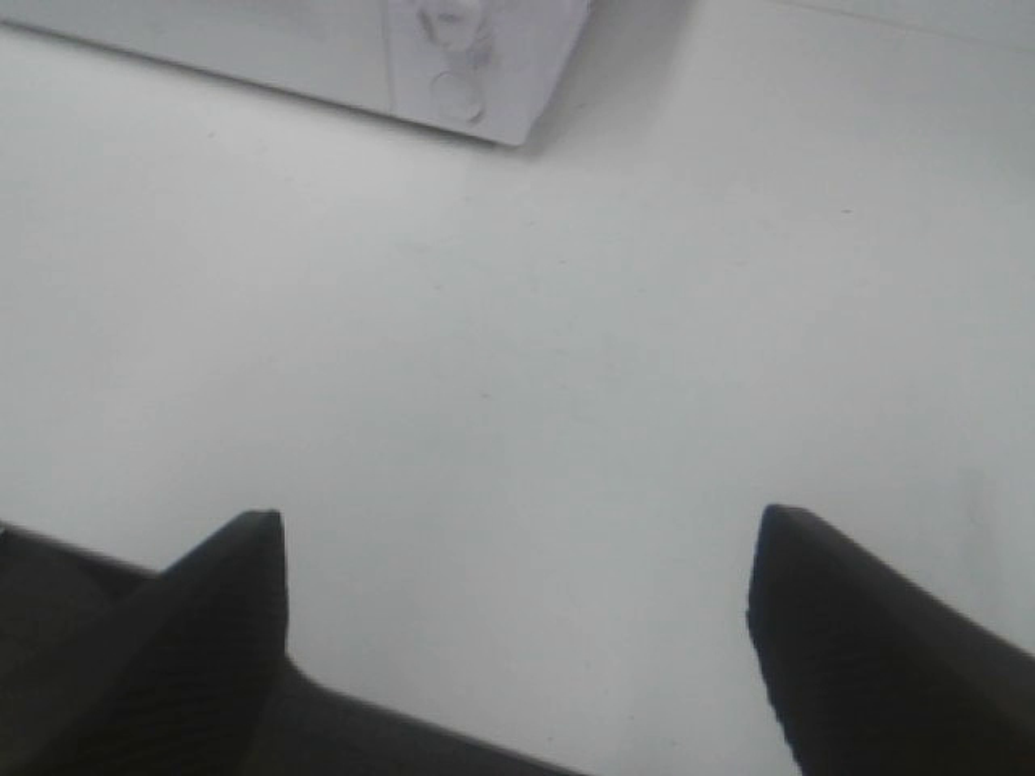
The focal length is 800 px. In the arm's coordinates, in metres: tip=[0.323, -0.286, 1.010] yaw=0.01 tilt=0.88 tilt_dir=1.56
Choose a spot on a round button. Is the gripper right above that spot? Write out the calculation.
Round button: at (458, 92)
Spot straight below the gripper: (486, 730)
Gap right in the picture ≈ -0.022 m
Gap up in the picture ≈ 0.367 m
Picture right, in the arm's axes = (cos(yaw), sin(yaw)) = (cos(0.01), sin(0.01)) = (1.000, 0.010)
Picture up, in the arm's axes = (-sin(yaw), cos(yaw)) = (-0.010, 1.000)
Move = gap right * picture right + gap up * picture up = -0.022 * (1.000, 0.010) + 0.367 * (-0.010, 1.000) = (-0.026, 0.367) m
Goal = tip + move = (0.323, -0.286) + (-0.026, 0.367) = (0.297, 0.081) m
Length of the move = sqrt((-0.026)^2 + 0.367^2) = 0.368 m
Lined up (within 0.02 m)? 0.368 >= 0.02, so no
